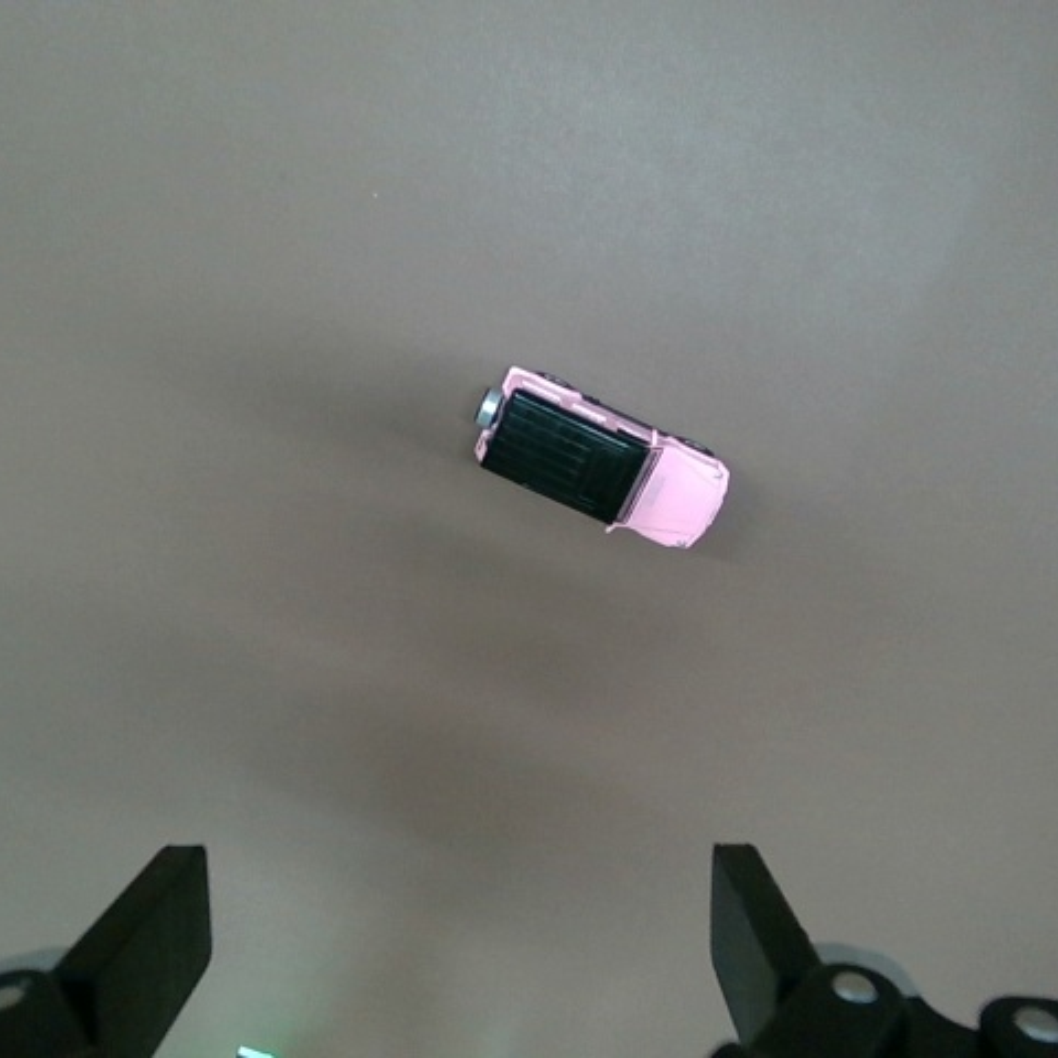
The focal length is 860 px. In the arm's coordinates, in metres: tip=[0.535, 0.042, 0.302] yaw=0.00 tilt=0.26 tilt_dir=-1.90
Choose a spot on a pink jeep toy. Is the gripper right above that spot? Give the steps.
Pink jeep toy: pixel (549, 439)
Going straight down, the gripper lands at: (538, 491)
Error right in the picture ≈ 0.006 m
Error up in the picture ≈ 0.026 m
Picture right, in the arm's axes = (cos(yaw), sin(yaw)) = (cos(0.00), sin(0.00)) = (1.000, 0.000)
Picture up, in the arm's axes = (-sin(yaw), cos(yaw)) = (0.000, 1.000)
Move = error right × picture right + error up × picture up = 0.006 × (1.000, 0.000) + 0.026 × (0.000, 1.000) = (0.006, 0.026) m
Target = tip + move = (0.535, 0.042) + (0.006, 0.026) = (0.541, 0.068) m
Length of the move = √(0.006² + 0.026²) = 0.027 m
Lined up (within 0.02 m)? 0.027 ≥ 0.02, so no
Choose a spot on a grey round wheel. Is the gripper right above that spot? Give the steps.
Grey round wheel: pixel (492, 397)
Going straight down, the gripper lands at: (538, 491)
Error right in the picture ≈ -0.022 m
Error up in the picture ≈ 0.043 m
Picture right, in the arm's axes = (cos(yaw), sin(yaw)) = (cos(0.00), sin(0.00)) = (1.000, 0.000)
Picture up, in the arm's axes = (-sin(yaw), cos(yaw)) = (0.000, 1.000)
Move = error right × picture right + error up × picture up = -0.022 × (1.000, 0.000) + 0.043 × (0.000, 1.000) = (-0.022, 0.043) m
Target = tip + move = (0.535, 0.042) + (-0.022, 0.043) = (0.513, 0.085) m
Length of the move = √((-0.022)² + 0.043²) = 0.048 m
Lined up (within 0.02 m)? 0.048 ≥ 0.02, so no
